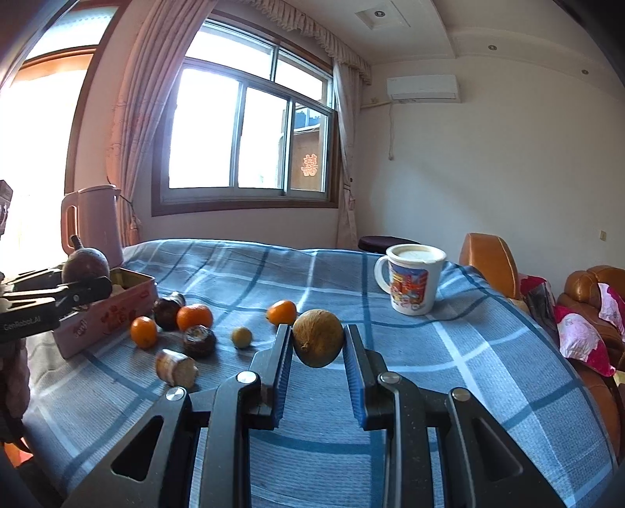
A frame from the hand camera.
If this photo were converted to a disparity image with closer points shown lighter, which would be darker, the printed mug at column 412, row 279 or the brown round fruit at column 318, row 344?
the printed mug
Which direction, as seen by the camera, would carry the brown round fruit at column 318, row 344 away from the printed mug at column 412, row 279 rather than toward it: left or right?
left
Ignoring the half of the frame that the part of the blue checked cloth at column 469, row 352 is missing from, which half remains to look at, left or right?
right
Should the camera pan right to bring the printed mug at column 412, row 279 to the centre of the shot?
yes
